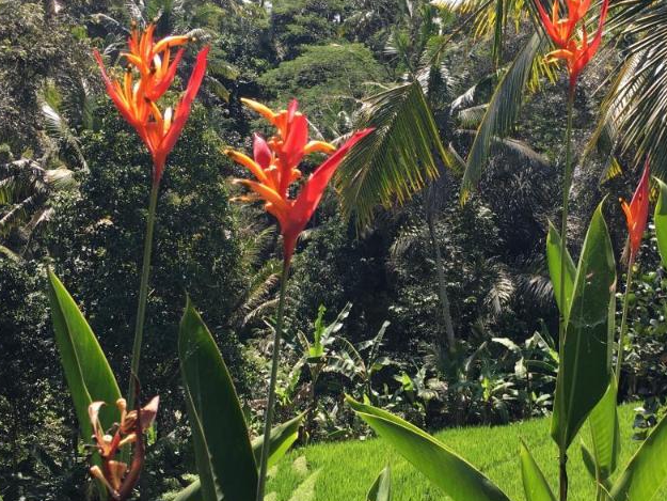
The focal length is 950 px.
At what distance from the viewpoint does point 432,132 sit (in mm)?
4284

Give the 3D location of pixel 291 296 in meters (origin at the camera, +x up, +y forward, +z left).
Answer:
(-0.80, 16.46, 0.70)

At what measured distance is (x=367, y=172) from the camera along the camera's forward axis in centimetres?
466

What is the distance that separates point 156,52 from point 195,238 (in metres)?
9.20

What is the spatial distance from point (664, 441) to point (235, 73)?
53.3ft

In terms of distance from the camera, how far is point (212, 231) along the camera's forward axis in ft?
32.8

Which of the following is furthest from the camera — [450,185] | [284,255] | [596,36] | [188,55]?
[188,55]

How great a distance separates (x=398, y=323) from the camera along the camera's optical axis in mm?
15386

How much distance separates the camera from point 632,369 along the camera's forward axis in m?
3.09

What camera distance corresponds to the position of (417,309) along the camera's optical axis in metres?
15.2

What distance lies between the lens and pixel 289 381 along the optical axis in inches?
448

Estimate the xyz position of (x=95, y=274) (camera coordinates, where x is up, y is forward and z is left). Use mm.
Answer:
(-237, 9399, 2260)

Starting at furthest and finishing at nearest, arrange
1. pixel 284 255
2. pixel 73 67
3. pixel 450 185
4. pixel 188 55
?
pixel 188 55 → pixel 450 185 → pixel 73 67 → pixel 284 255

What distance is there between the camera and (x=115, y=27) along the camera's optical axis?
22.6 m

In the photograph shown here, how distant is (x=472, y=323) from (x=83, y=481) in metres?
7.67

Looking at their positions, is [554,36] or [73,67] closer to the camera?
[554,36]

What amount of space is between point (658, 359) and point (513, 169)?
12.9 m

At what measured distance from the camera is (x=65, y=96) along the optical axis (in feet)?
43.9

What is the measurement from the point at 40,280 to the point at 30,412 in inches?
53.5

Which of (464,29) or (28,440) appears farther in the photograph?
(28,440)

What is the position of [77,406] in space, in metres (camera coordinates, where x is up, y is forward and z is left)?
(-0.13, 0.78, 0.20)

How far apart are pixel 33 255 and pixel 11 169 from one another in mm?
3876

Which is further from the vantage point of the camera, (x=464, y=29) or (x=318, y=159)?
(x=318, y=159)
